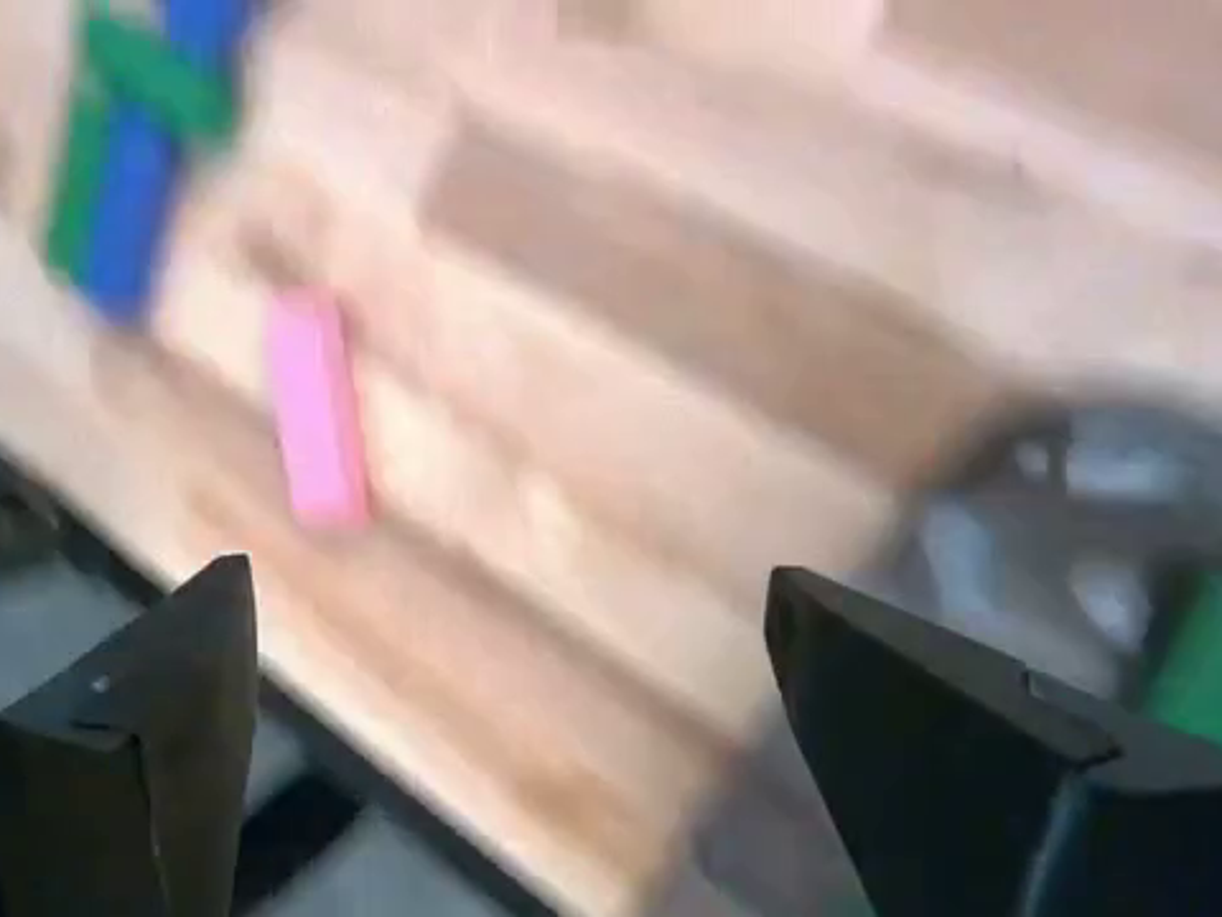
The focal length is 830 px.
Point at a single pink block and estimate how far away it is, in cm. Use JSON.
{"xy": [319, 406], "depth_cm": 28.5}
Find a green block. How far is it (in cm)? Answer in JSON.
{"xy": [1218, 668], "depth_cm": 19.6}
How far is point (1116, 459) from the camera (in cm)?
20.2
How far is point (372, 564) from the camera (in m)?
0.304
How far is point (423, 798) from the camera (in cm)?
31.1
